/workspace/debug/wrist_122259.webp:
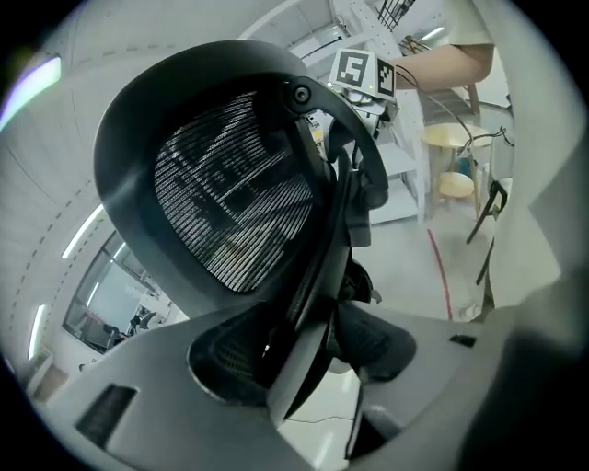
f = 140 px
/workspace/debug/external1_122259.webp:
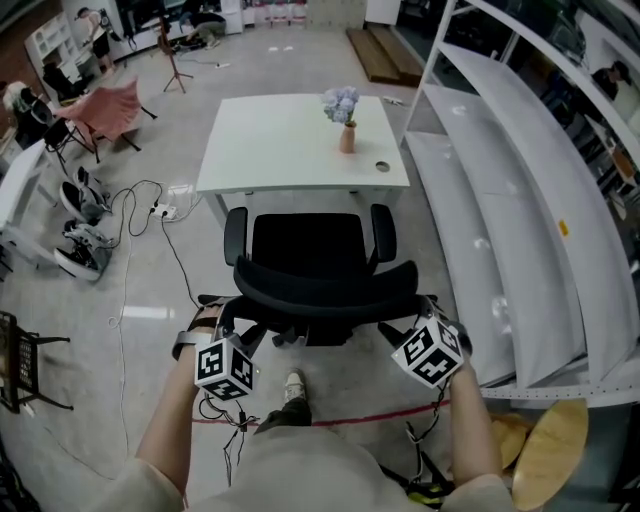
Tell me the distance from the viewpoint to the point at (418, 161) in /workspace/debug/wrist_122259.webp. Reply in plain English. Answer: The depth of the point at (418, 161) in /workspace/debug/wrist_122259.webp is 69.9 cm.
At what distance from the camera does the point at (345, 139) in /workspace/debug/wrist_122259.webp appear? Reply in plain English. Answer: The distance from the camera to the point at (345, 139) in /workspace/debug/wrist_122259.webp comes out to 23.8 cm.
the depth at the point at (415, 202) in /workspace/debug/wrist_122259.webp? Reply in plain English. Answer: Seen from the camera, the point at (415, 202) in /workspace/debug/wrist_122259.webp lies at a depth of 102.8 cm.
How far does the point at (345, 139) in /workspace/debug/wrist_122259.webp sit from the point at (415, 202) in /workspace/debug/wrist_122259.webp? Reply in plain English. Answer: The distance from the point at (415, 202) in /workspace/debug/wrist_122259.webp to the point at (345, 139) in /workspace/debug/wrist_122259.webp is 127.3 cm.
